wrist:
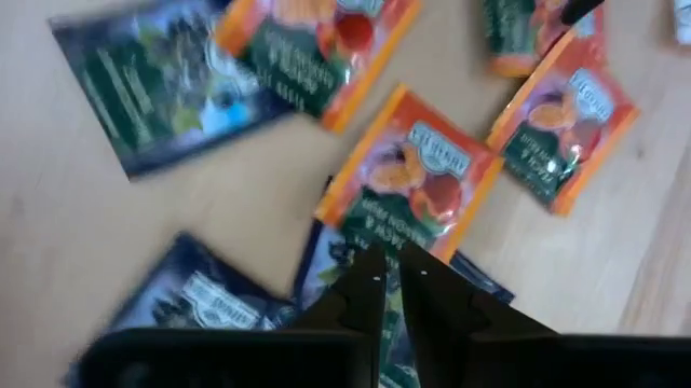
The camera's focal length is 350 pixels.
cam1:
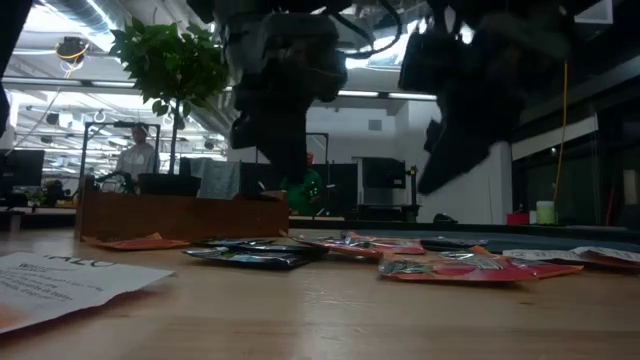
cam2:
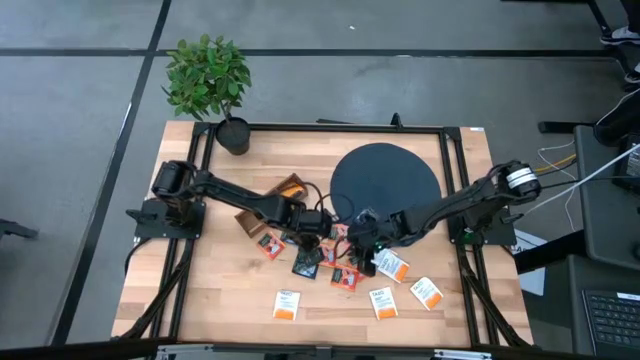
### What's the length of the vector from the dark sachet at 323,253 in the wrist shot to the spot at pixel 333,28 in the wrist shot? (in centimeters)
10.0

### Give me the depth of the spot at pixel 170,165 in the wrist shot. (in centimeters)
14.4

